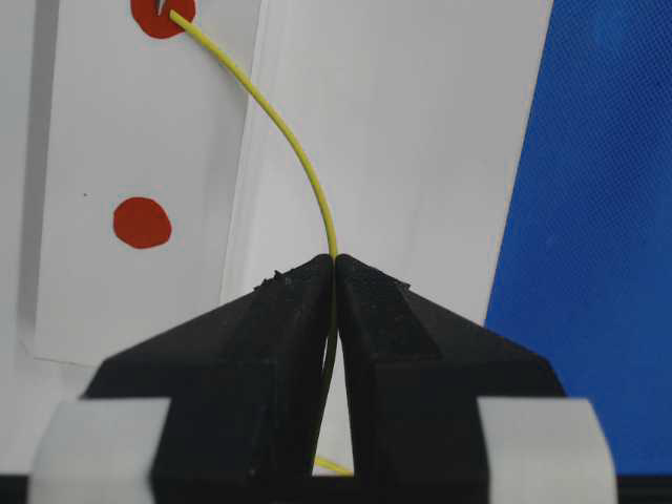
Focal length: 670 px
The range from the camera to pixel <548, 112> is 22.0 cm.
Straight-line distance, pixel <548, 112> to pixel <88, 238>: 15.2 cm.
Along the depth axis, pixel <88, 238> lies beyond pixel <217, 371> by 12.5 cm.
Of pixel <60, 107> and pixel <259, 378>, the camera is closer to pixel <259, 378>.
